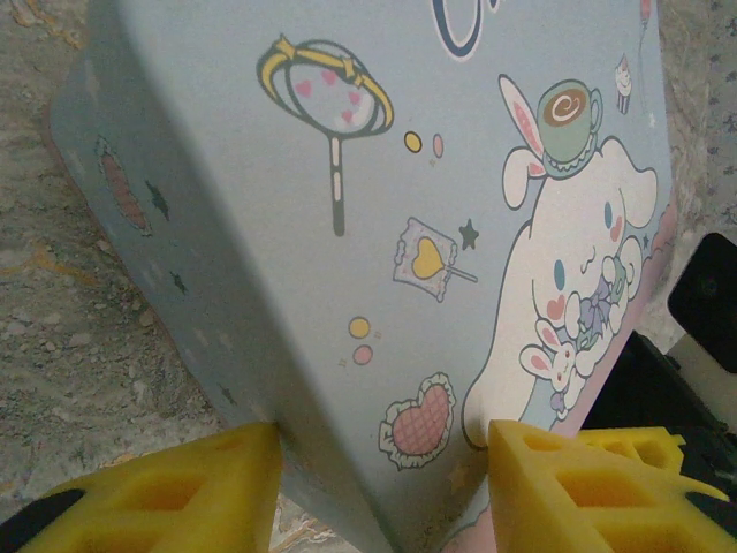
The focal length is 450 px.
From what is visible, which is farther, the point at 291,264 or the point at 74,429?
the point at 74,429

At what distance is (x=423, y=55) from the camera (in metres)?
0.07

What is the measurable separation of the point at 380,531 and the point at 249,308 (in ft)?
0.15

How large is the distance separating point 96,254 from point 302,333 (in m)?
0.07

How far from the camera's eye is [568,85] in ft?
0.35

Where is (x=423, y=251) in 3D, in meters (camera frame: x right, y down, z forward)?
(0.008, -0.004, 0.075)

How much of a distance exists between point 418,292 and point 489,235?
23 mm

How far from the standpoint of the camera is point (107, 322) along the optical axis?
110 mm

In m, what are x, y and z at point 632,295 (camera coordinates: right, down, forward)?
(0.086, 0.006, 0.148)

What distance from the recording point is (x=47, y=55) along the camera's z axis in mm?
100

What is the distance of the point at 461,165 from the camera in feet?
0.26

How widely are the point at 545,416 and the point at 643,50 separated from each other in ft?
0.38

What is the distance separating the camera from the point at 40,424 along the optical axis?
0.334 ft

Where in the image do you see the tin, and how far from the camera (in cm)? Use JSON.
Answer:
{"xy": [346, 173], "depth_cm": 6.4}

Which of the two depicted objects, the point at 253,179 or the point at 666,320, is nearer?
the point at 253,179

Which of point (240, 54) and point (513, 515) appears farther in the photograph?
point (513, 515)

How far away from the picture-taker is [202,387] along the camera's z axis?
0.407 feet

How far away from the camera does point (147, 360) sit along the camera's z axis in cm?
11.7
